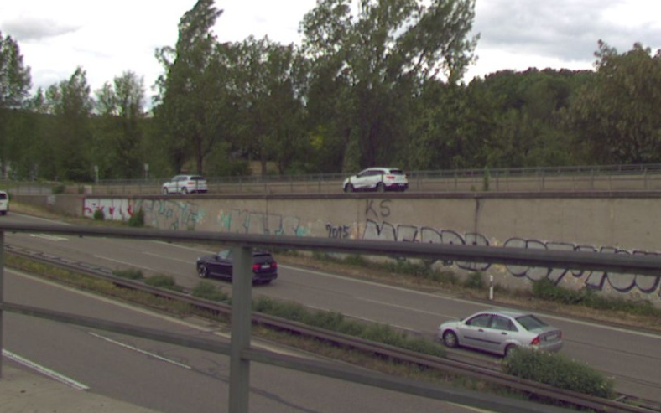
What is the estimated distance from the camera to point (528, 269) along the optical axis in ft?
127

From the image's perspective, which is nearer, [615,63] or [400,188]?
[615,63]

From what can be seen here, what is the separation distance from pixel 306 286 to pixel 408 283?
16.9ft

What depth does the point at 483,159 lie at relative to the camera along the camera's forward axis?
5257 cm

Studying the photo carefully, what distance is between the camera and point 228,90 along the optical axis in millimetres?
71056

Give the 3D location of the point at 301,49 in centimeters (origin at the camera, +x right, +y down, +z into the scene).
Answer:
(-241, -1289, 6980)

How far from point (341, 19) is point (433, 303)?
1380 inches

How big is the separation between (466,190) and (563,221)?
39.4ft

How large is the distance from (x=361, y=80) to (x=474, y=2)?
37.9 ft

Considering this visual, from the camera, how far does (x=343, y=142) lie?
73.6 metres

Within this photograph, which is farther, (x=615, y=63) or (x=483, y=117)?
(x=483, y=117)

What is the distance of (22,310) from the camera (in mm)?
33648

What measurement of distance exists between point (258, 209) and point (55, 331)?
23754 millimetres

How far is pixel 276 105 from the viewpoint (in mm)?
70329

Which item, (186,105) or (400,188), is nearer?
(400,188)

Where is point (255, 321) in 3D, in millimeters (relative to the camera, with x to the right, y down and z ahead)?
(-2507, 3771, 28991)

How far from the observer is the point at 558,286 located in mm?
37604

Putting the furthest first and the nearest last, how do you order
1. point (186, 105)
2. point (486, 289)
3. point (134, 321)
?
1. point (186, 105)
2. point (486, 289)
3. point (134, 321)

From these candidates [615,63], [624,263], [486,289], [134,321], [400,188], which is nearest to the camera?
[134,321]

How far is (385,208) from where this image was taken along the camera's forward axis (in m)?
45.0

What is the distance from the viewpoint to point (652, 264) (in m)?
34.3

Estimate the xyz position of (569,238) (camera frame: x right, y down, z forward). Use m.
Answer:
(10.73, 1.37, 37.04)

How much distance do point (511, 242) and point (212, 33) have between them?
42.3 meters
